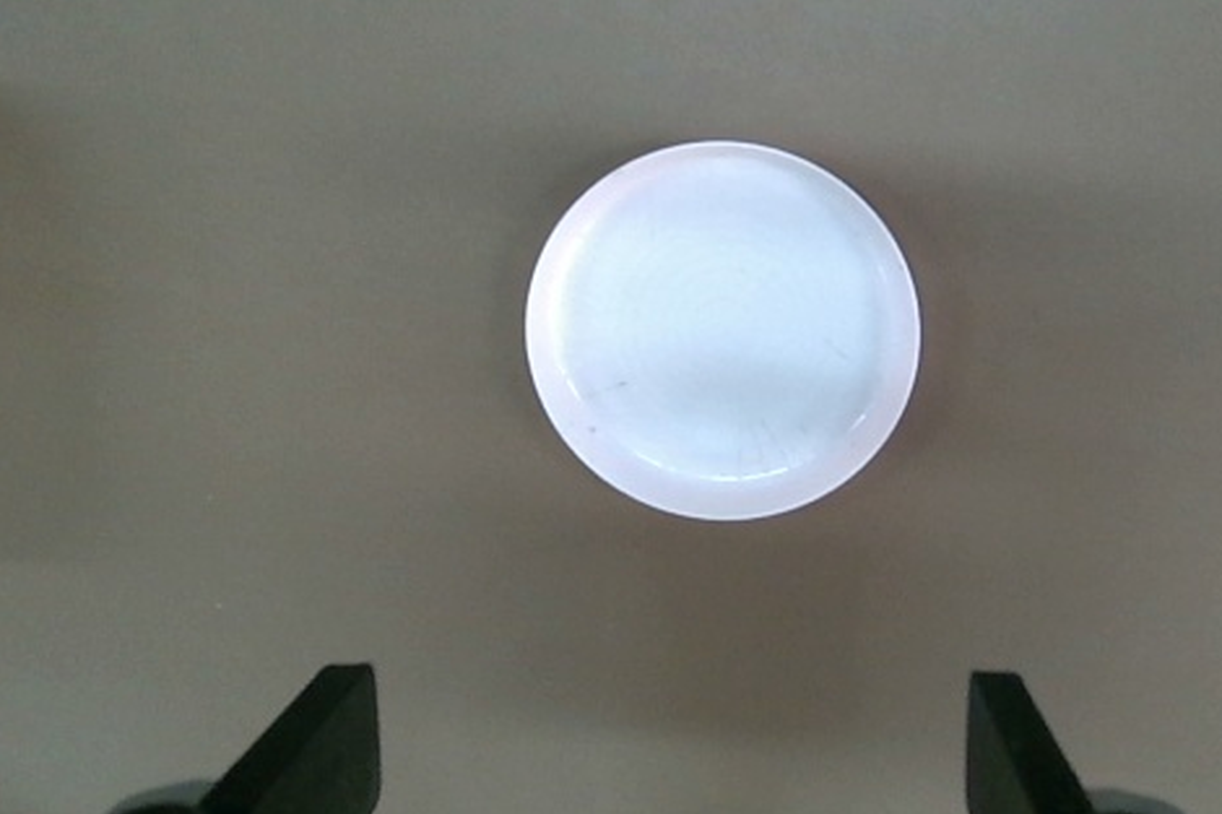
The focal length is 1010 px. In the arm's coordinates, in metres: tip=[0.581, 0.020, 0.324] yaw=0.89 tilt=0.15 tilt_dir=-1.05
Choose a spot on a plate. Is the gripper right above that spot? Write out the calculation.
Plate: at (721, 300)
Spot straight below the gripper: (754, 281)
Offset right in the image ≈ -0.015 m
Offset up in the image ≈ -0.010 m
Image right, in the arm's axes = (cos(yaw), sin(yaw)) = (cos(0.89), sin(0.89)) = (0.629, 0.777)
Image up, in the arm's axes = (-sin(yaw), cos(yaw)) = (-0.777, 0.629)
Move = offset right × image right + offset up × image up = -0.015 × (0.629, 0.777) + (-0.010) × (-0.777, 0.629) = (-0.002, -0.018) m
New position = tip + move = (0.581, 0.020) + (-0.002, -0.018) = (0.579, 0.002) m
Distance to move = √((-0.002)² + (-0.018)²) = 0.018 m
Lined up (within 0.02 m)? 0.018 < 0.02, so yes
